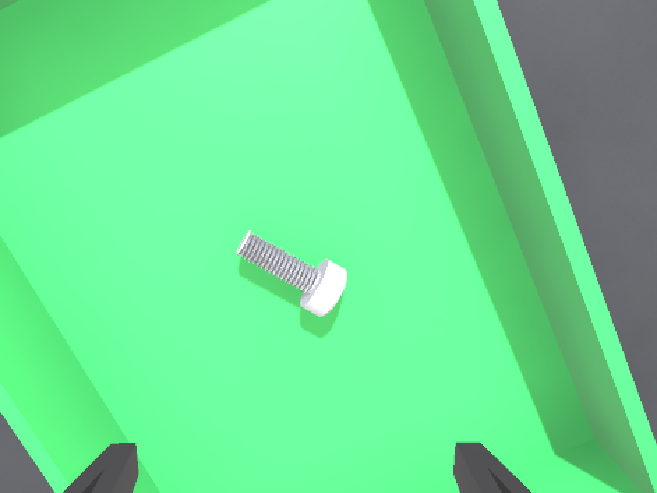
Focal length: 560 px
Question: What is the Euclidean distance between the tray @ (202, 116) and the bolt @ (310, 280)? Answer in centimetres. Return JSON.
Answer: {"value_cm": 6.7}

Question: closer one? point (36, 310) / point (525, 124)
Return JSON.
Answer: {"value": "point (525, 124)"}

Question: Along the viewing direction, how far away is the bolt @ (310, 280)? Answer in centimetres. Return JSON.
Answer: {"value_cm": 19.5}

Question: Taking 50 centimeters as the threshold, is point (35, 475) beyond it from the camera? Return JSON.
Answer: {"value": false}

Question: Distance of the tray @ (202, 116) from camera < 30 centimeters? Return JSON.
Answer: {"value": true}

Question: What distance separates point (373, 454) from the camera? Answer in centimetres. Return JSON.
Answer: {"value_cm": 23.1}

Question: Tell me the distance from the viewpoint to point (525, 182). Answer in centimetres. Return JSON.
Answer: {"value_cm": 17.3}

